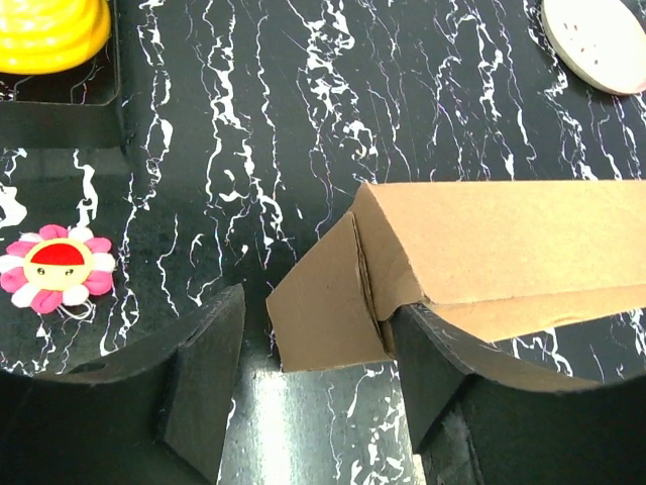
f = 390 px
### Do you think pixel <358, 257> or pixel <39, 177> is closer to the camera?
Pixel <358, 257>

### What is the depth value of pixel <478, 394>? No need to be exact.
3 inches

### Work out how far pixel <337, 71> is from the camera's viewpoint. No need to be exact.
16 inches

